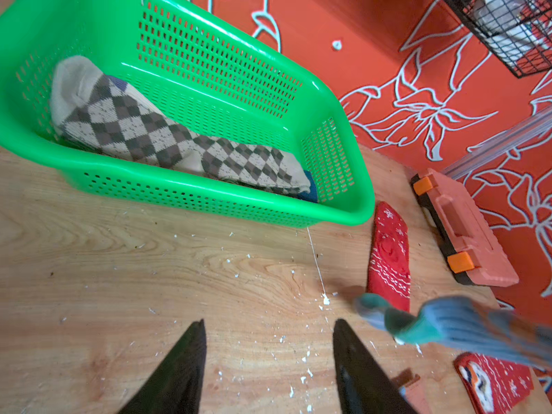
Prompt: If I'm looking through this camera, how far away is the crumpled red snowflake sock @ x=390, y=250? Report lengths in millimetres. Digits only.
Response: 418

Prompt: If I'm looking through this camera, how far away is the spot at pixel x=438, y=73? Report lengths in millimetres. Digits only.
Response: 495

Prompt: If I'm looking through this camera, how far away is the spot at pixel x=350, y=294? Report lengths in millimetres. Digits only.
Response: 338

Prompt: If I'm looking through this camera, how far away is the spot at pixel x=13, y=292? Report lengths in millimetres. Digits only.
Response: 163

